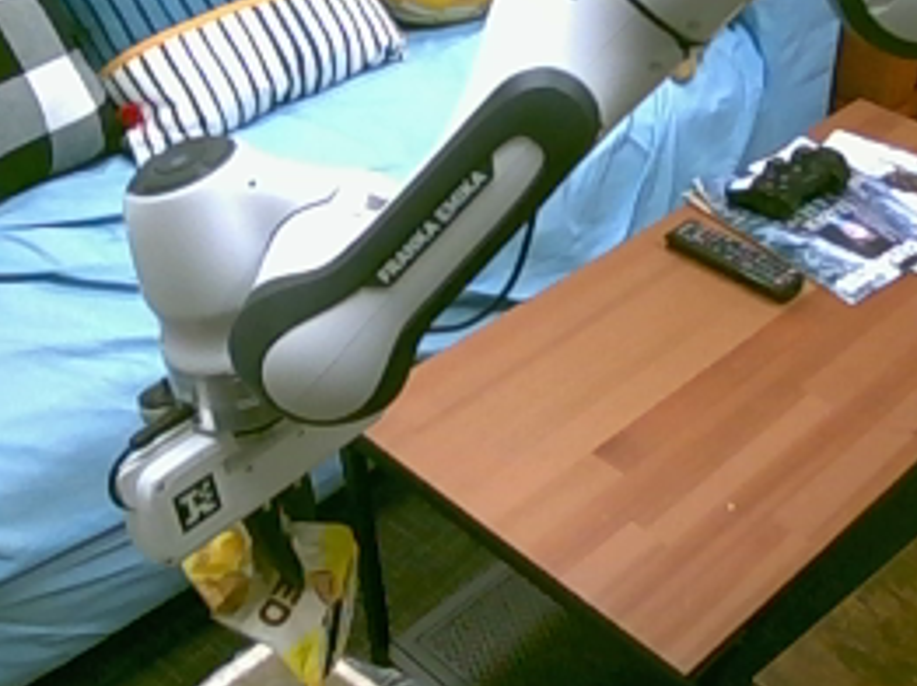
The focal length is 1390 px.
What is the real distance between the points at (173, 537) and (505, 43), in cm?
40.1
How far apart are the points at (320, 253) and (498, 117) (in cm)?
14.3
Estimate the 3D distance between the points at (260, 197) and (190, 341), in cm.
10.5
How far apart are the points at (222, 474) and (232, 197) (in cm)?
20.2
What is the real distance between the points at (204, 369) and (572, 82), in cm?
31.4
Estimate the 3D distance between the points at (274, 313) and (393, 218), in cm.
8.7
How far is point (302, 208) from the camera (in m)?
0.838
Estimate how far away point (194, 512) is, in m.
0.901
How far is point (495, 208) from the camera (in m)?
0.741
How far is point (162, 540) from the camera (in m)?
0.888
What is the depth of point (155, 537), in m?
0.886
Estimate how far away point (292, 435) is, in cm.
94.9
